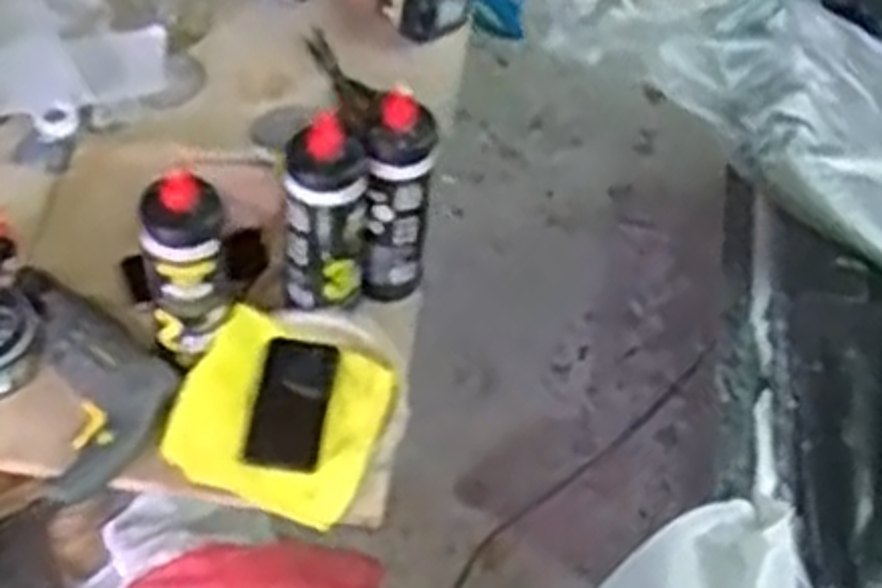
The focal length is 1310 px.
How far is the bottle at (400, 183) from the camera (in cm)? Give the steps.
Opposite edges: (401, 89), (400, 301)
Physical span ≈ 23.0 cm
Apparent span = √((401 - 400)² + (301 - 89)²) = 212 px
Depth = focal length × physical span / apparent span = 1310 × 23.0 / 212 = 142.1 cm
